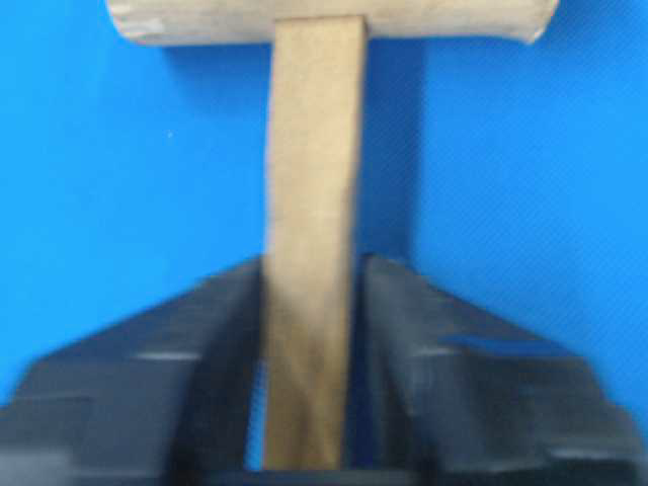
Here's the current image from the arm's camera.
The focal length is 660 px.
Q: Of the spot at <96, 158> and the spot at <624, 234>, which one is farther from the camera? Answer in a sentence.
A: Between the spot at <624, 234> and the spot at <96, 158>, the more distant from the lens is the spot at <96, 158>.
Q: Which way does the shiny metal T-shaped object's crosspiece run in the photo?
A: It's wooden, not metal; the crosspiece runs left to right.
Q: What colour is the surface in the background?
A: Bright blue
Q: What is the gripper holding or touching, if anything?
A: Its fingers are on either side of the handle of a wooden mallet-like object, but it isn't clear whether they are touching it.
